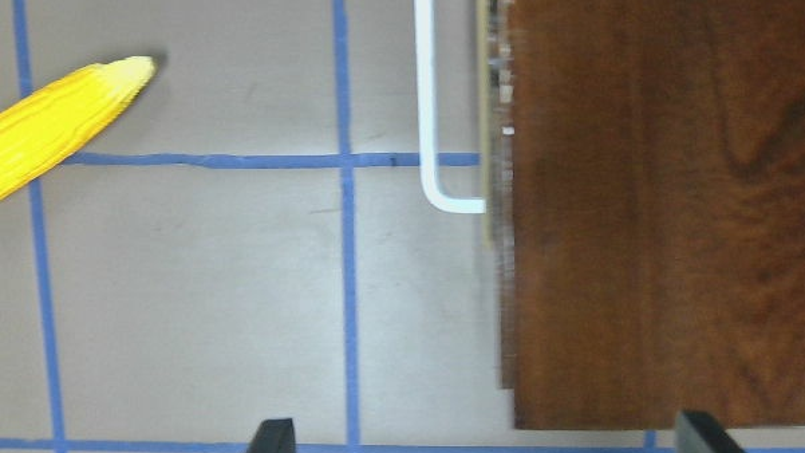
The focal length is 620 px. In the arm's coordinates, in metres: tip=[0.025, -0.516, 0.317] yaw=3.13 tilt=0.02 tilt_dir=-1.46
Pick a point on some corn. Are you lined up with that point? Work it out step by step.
Corn: pixel (48, 123)
Spot straight below the gripper: (452, 239)
Offset right in the image ~ -0.278 m
Offset up in the image ~ 0.093 m
Image right, in the arm's axes = (cos(yaw), sin(yaw)) = (cos(3.13), sin(3.13)) = (-1.000, 0.012)
Image up, in the arm's axes = (-sin(yaw), cos(yaw)) = (-0.012, -1.000)
Move = offset right * image right + offset up * image up = -0.278 * (-1.000, 0.012) + 0.093 * (-0.012, -1.000) = (0.277, -0.096) m
New position = tip + move = (0.025, -0.516) + (0.277, -0.096) = (0.302, -0.612) m
Length of the move = sqrt(0.277**2 + (-0.096)**2) = 0.293 m
Lined up (within 0.02 m)? 0.293 >= 0.02, so no
